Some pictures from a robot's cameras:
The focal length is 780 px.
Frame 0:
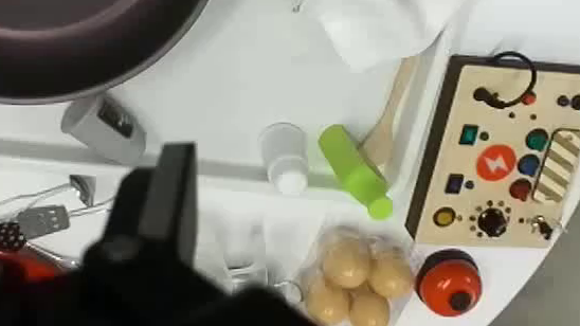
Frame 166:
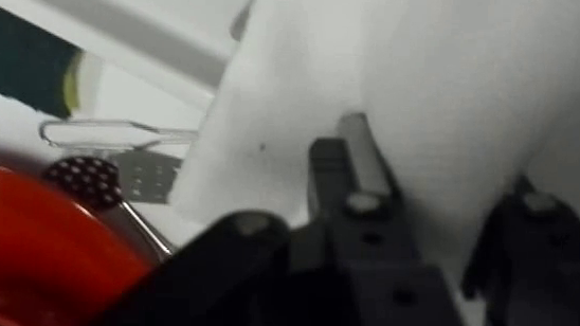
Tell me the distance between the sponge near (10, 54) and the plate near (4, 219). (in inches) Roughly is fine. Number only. 5
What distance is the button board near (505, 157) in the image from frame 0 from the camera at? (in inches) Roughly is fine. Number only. 30
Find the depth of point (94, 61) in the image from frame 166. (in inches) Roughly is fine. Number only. 15
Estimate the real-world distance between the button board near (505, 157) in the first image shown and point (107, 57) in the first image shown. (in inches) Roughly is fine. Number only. 15
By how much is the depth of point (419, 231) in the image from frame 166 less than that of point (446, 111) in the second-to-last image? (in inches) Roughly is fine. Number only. 23
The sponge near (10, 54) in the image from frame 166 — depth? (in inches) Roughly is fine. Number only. 15
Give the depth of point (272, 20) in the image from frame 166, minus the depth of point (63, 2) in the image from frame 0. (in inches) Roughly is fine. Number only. -18
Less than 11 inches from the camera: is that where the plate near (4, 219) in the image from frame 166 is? no
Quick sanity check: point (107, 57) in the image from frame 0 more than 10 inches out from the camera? yes
